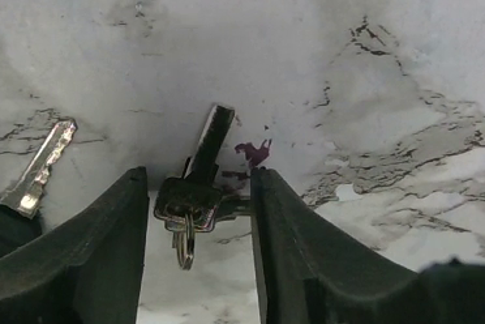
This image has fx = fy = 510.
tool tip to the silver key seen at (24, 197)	5 cm
